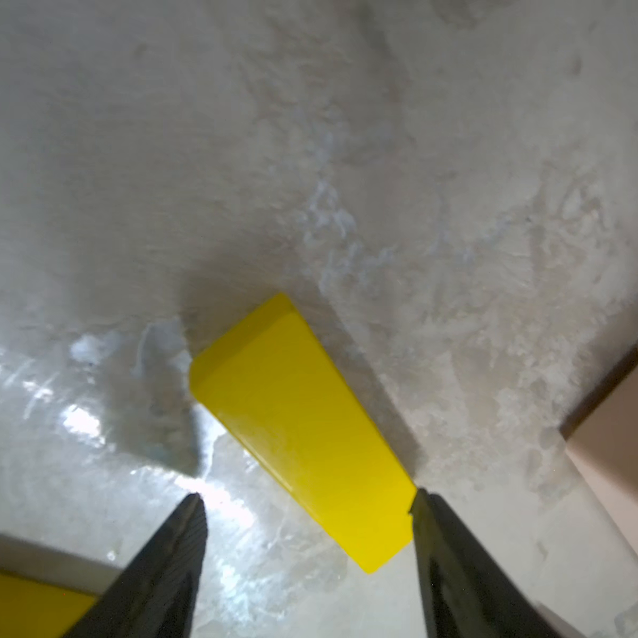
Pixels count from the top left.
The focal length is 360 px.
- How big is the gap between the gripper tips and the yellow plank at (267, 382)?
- 3.9 cm
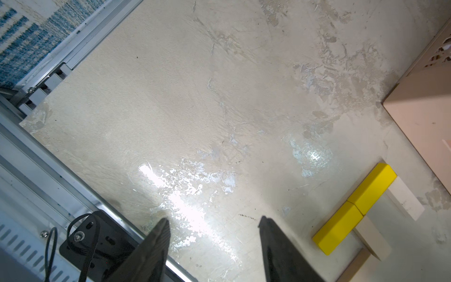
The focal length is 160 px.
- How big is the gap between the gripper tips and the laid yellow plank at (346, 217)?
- 28.8 cm
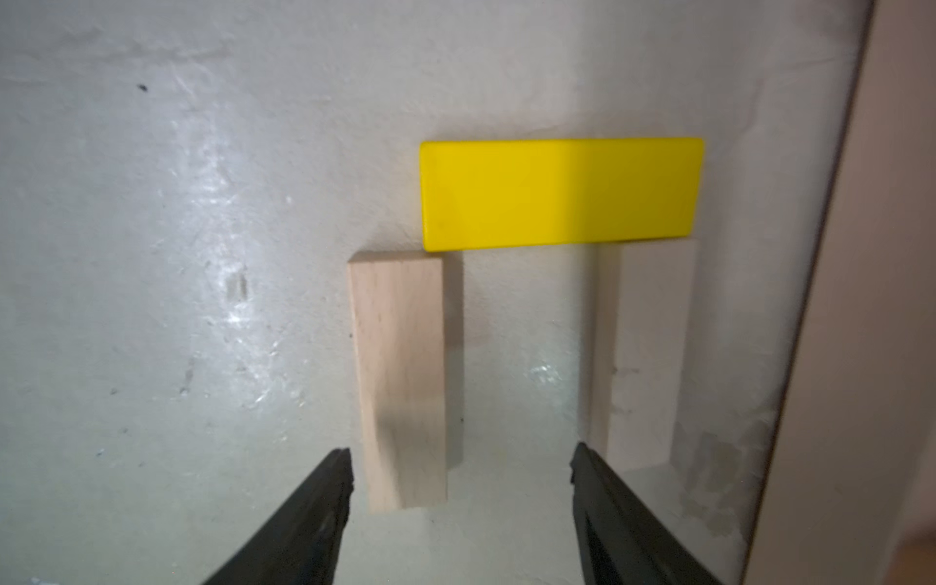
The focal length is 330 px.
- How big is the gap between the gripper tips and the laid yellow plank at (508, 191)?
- 8.0 cm
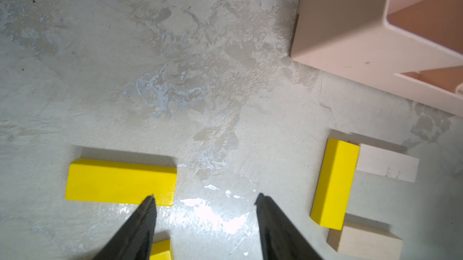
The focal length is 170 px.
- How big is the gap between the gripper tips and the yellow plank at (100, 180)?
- 11.3 cm
